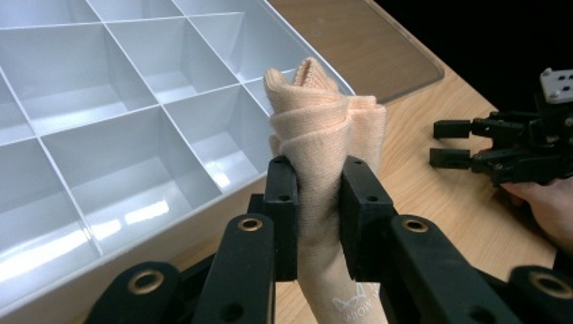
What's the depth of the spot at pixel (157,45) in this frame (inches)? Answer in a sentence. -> The distance from the camera to the spot at pixel (157,45) is 9.3 in.
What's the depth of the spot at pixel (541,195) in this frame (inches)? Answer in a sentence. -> The distance from the camera to the spot at pixel (541,195) is 11.8 in.
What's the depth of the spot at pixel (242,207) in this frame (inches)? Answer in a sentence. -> The distance from the camera to the spot at pixel (242,207) is 7.1 in.
